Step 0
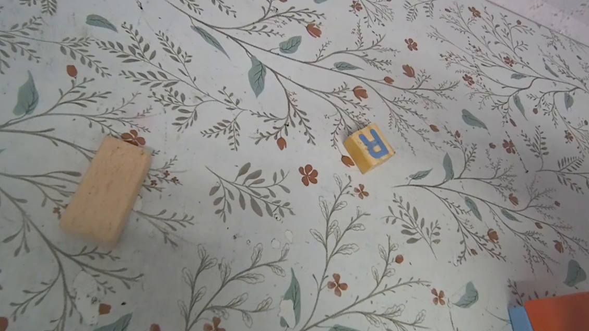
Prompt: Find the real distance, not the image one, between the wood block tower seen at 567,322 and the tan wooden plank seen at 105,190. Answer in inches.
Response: 12.9 inches

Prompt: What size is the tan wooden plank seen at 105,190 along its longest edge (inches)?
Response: 2.4 inches

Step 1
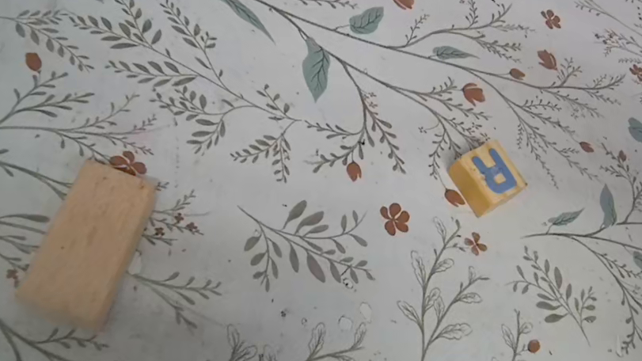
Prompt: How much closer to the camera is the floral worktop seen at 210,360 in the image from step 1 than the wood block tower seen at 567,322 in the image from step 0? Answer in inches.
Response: 1.5 inches

